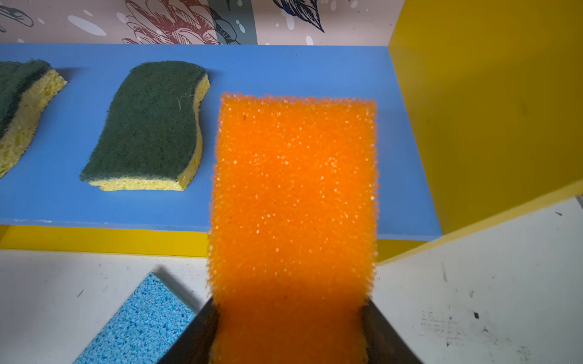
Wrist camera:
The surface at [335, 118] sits 82 millimetres from the camera.
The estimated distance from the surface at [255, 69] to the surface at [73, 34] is 541 millimetres.
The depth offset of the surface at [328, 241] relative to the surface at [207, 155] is -93 millimetres.
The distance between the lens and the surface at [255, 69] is 214 millimetres.
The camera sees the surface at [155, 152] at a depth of 143 millimetres.
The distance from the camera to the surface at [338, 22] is 405 millimetres.
